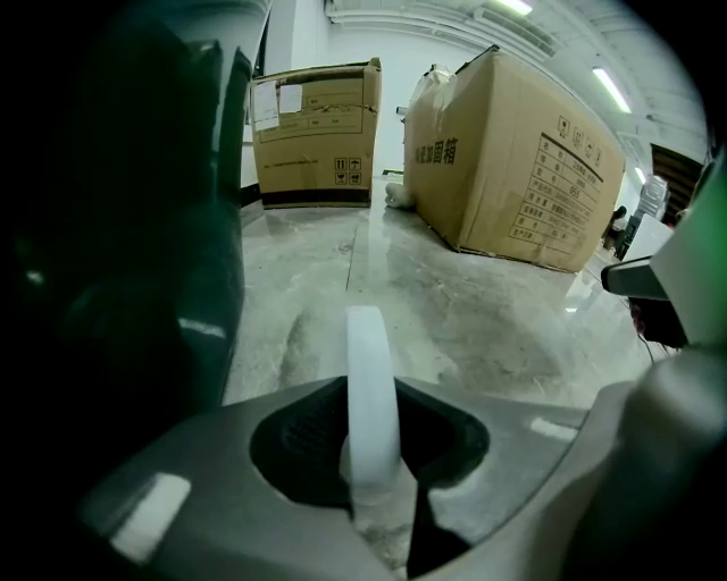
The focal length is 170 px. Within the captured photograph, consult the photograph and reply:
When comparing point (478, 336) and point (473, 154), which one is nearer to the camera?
point (478, 336)

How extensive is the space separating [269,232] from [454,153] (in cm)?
49.7

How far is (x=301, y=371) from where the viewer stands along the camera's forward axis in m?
0.155

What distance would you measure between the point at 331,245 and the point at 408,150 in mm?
644

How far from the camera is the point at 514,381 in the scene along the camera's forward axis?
14.5cm

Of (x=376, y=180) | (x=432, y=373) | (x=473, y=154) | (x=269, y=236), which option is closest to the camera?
(x=432, y=373)

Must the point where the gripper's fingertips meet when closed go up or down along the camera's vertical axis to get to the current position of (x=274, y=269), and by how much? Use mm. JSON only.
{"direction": "up", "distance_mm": 97}

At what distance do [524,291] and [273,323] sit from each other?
17.31 inches

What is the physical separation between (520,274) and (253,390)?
1.708 feet

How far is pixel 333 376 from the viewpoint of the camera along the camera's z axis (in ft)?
0.512

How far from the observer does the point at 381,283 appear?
0.872ft

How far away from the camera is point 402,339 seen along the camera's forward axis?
18.9 centimetres

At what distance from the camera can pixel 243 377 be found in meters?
0.143

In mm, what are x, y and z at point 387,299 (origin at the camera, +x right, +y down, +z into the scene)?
(34, 8, 239)

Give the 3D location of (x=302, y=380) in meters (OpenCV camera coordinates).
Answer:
(-0.058, 0.083, 0.148)

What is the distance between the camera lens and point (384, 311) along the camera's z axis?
8.72 inches

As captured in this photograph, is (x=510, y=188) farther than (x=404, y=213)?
No

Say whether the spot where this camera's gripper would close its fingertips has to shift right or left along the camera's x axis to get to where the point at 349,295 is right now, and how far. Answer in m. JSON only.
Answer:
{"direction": "left", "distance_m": 0.029}

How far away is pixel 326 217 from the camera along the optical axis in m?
0.515

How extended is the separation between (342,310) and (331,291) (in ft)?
0.140

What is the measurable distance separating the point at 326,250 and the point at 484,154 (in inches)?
13.97

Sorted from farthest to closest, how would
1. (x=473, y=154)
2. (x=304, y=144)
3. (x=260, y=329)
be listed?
(x=304, y=144)
(x=473, y=154)
(x=260, y=329)

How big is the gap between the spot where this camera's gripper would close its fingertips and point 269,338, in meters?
0.136

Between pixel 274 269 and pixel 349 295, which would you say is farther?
pixel 274 269

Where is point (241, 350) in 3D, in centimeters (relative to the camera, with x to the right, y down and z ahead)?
(-13.8, 6.4, 16.5)

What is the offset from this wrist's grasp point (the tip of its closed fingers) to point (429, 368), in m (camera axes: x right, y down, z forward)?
(0.060, 0.024, 0.053)

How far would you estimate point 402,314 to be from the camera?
0.218m
